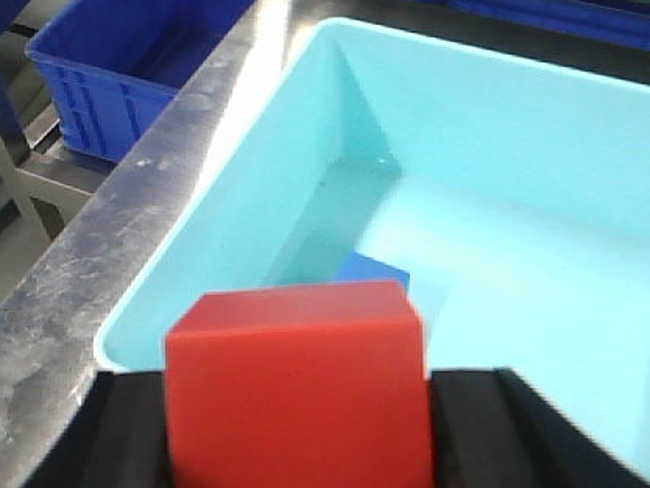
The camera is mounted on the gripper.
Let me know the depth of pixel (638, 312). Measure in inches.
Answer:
16.2 in
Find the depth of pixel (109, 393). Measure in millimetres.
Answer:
107 mm
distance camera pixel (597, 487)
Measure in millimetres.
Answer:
80 mm
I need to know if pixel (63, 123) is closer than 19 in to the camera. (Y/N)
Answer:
N
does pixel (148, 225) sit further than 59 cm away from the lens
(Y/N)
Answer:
N
